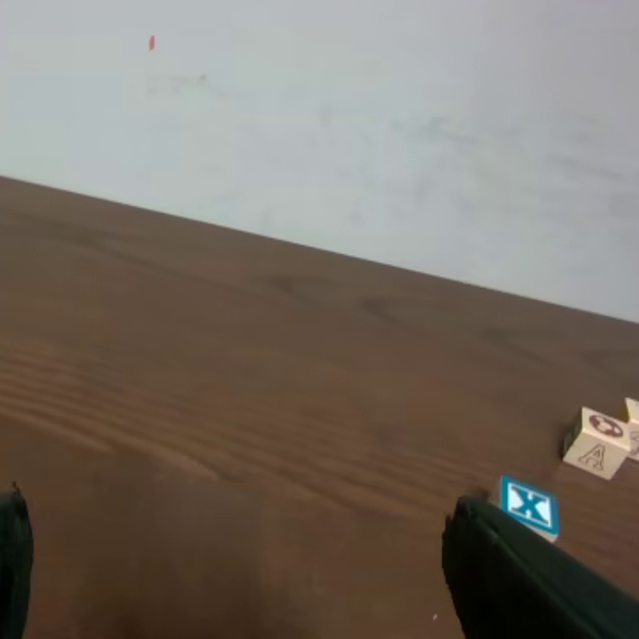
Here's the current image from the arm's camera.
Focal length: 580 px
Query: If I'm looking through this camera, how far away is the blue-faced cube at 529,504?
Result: around 302 millimeters
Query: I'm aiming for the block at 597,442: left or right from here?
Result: right
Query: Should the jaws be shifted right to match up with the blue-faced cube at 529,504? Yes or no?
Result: yes
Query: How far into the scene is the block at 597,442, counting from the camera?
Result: around 367 millimeters
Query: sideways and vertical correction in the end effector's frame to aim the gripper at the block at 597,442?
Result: 229 millimeters to the right, 160 millimeters down
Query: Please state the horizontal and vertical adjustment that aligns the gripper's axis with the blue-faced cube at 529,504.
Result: 153 millimeters to the right, 148 millimeters down
